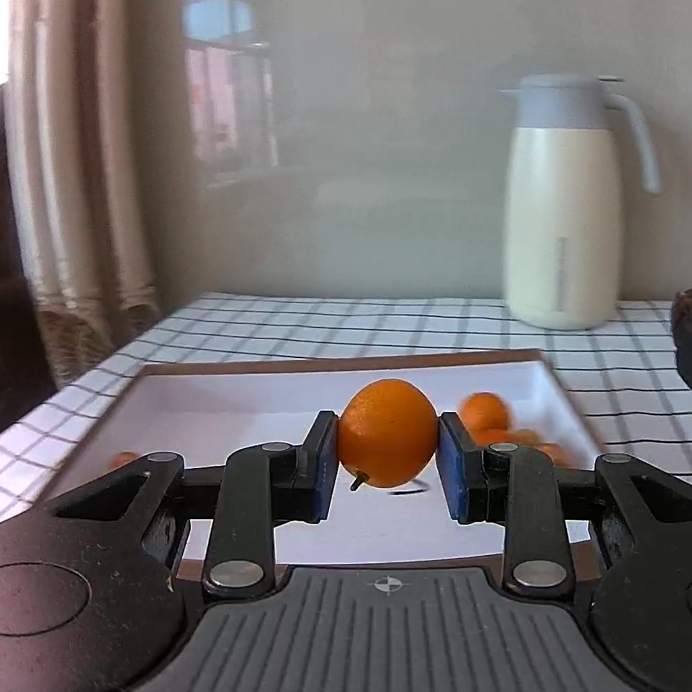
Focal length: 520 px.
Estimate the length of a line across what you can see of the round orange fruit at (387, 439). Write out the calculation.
Physical size ≈ 3.2 cm
Endpoints: (385, 379), (389, 487)
Apparent size = √((389 - 385)² + (487 - 379)²) = 108 px
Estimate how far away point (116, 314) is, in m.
0.701
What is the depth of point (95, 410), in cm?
42.0
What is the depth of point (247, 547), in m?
0.067
